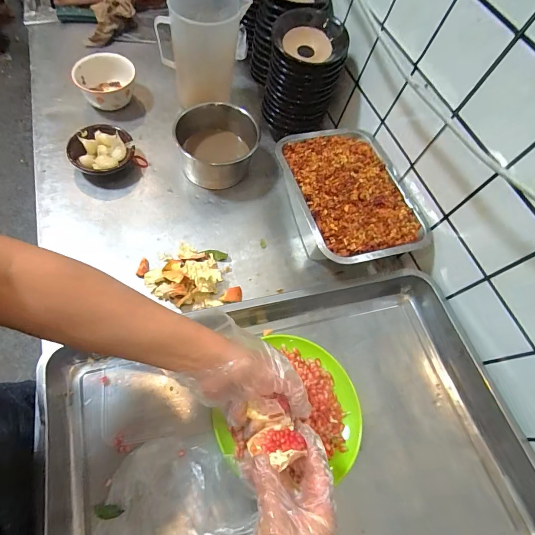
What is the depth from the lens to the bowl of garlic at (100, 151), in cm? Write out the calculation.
Edge pixels: (66, 151), (134, 151)
Real size across the view ≈ 13.2 cm
Apparent size = 134 - 66 = 68 px
Focal length ≈ 330 px
Distance from the camera = focal length × real size / apparent size = 330 × 13.2 / 68 = 64.1 cm
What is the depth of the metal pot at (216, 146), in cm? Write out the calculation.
Edge pixels: (216, 102), (216, 191)
Real size across the view ≈ 17.2 cm
Apparent size = 191 - 102 = 89 px
Distance from the camera = focal length × real size / apparent size = 330 × 17.2 / 89 = 63.8 cm
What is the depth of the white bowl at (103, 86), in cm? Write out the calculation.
Edge pixels: (71, 76), (135, 76)
Real size across the view ≈ 13.9 cm
Apparent size = 135 - 71 = 64 px
Distance from the camera = focal length × real size / apparent size = 330 × 13.9 / 64 = 71.7 cm
